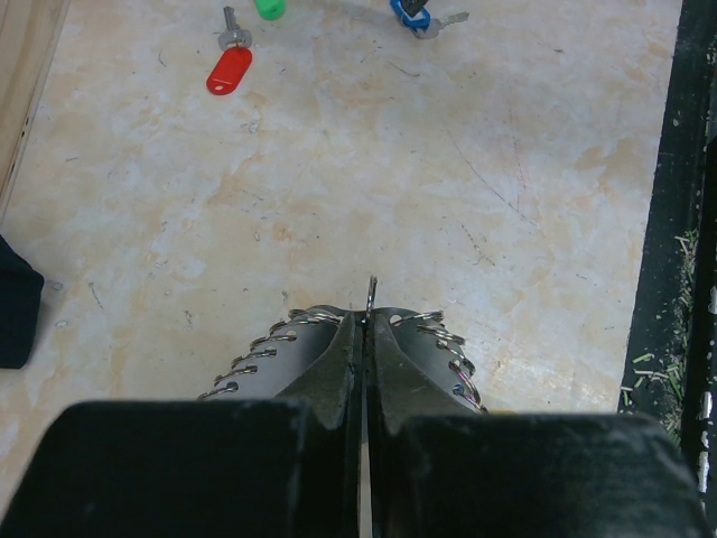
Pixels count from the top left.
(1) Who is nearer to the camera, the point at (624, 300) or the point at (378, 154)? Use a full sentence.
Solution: Weighing the point at (624, 300) against the point at (378, 154) for camera distance, the nearer is the point at (624, 300).
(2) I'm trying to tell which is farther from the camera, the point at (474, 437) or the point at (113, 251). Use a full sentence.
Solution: Given the point at (474, 437) and the point at (113, 251), the farther one from the lens is the point at (113, 251).
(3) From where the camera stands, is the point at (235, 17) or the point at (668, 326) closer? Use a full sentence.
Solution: When the point at (235, 17) and the point at (668, 326) are compared by distance to the camera, the closer is the point at (668, 326).
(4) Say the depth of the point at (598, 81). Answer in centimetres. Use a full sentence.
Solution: The depth at the point at (598, 81) is 32.8 cm.
